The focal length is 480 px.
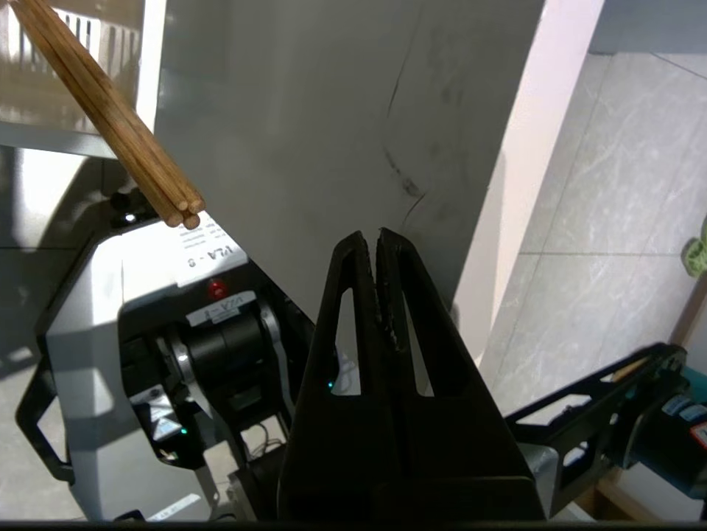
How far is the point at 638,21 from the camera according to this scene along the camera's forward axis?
0.843 metres

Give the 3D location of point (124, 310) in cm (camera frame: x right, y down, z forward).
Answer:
(-29.4, 5.7, 59.7)

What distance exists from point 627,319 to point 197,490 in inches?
67.32

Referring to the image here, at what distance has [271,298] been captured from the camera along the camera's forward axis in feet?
2.358

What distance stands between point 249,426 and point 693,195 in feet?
5.660

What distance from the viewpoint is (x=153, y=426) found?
2.277ft

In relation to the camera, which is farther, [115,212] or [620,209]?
[620,209]

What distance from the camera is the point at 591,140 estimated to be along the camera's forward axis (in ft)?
4.298

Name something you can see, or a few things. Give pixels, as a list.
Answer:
- chopsticks (110, 117)

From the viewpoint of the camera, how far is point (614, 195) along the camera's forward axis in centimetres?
147.2

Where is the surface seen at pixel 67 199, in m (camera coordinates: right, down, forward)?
(-0.440, -0.101, 0.711)

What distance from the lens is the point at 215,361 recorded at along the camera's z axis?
0.724 metres

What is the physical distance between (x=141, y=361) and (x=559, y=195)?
1.144 metres

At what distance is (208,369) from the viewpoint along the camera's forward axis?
72.7 cm

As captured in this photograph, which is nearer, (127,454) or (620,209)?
(127,454)

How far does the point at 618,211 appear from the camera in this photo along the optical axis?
1.518 meters

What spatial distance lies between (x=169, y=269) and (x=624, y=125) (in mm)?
1287
